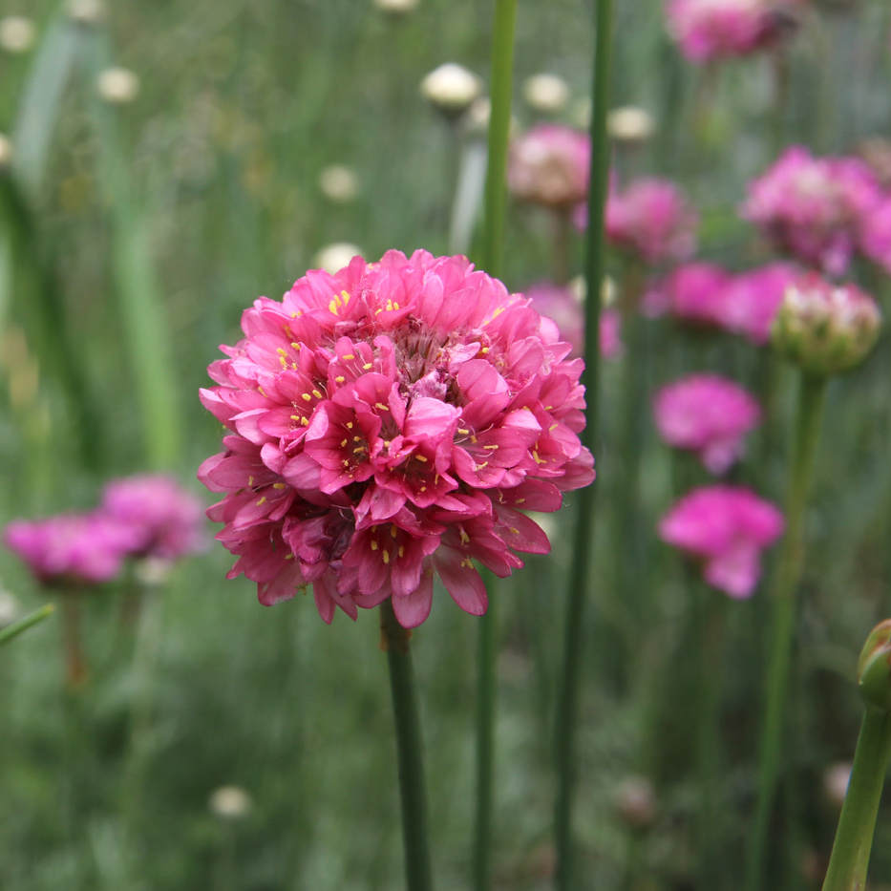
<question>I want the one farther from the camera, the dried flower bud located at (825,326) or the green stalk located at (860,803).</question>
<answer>The dried flower bud is further.</answer>
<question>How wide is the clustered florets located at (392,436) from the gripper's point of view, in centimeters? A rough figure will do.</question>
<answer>Probably around 4 cm.</answer>
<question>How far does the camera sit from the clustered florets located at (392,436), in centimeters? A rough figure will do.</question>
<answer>Close to 15 cm.</answer>
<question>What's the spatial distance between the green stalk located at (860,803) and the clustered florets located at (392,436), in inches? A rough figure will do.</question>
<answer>Best guess: 2 in.</answer>
